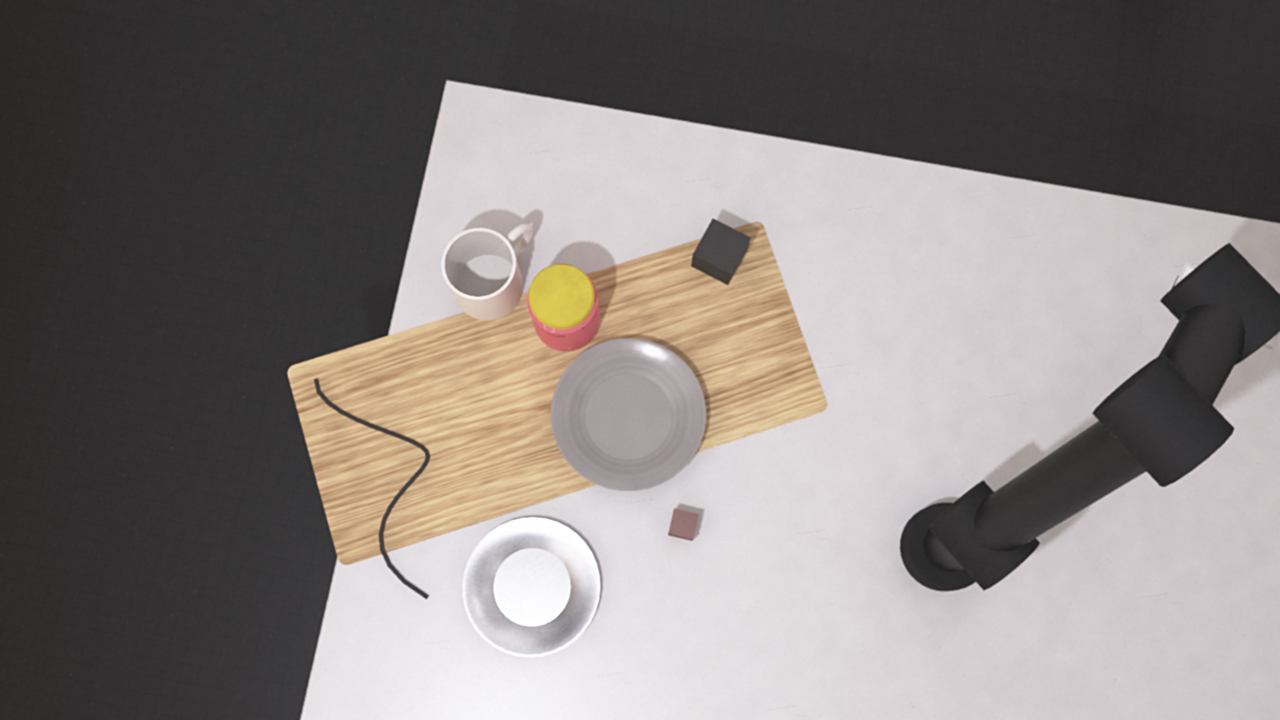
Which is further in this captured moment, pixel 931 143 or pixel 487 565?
pixel 931 143

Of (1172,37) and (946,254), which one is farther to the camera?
(1172,37)

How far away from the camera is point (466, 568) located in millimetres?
1454

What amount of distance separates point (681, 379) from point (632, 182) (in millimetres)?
247

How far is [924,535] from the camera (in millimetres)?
1442

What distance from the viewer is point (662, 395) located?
4.935ft

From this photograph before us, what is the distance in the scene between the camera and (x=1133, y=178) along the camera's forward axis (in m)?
2.216

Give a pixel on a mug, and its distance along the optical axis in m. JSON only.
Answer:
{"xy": [485, 271], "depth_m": 1.535}

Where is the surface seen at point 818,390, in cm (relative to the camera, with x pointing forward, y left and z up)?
(151.0, -20.3, -3.5)

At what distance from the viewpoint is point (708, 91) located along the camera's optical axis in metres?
2.249

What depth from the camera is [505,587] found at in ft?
4.793

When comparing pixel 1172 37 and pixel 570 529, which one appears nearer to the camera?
pixel 570 529

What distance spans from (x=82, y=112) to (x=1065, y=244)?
1.621 m

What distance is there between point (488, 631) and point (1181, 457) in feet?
2.452

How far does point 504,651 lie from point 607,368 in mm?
332

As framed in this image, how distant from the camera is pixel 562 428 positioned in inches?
58.35

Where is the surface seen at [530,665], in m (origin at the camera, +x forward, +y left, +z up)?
(1.447, 0.119, -0.333)

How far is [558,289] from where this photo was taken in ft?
4.645
